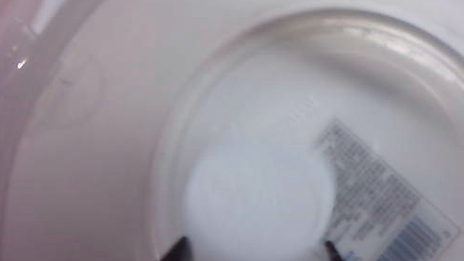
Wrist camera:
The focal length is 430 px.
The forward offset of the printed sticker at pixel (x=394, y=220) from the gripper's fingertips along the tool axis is 1.7 inches.
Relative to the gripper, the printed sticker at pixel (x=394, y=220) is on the right.
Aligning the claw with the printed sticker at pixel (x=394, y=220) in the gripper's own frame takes 1.7 inches to the right and 1.7 inches down.
